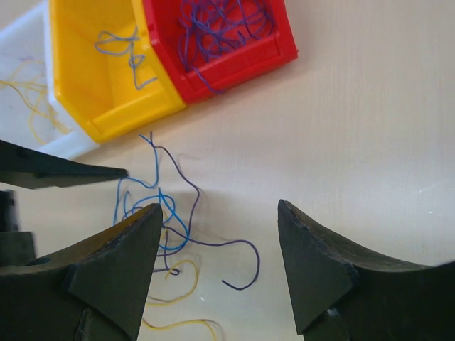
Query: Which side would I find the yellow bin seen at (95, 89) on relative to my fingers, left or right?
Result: left
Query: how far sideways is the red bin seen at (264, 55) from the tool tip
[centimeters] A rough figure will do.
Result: 4 centimeters right
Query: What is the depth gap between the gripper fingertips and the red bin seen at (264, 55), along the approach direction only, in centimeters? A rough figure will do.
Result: 17 centimeters
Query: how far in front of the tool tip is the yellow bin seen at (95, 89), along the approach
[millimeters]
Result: 212 millimeters
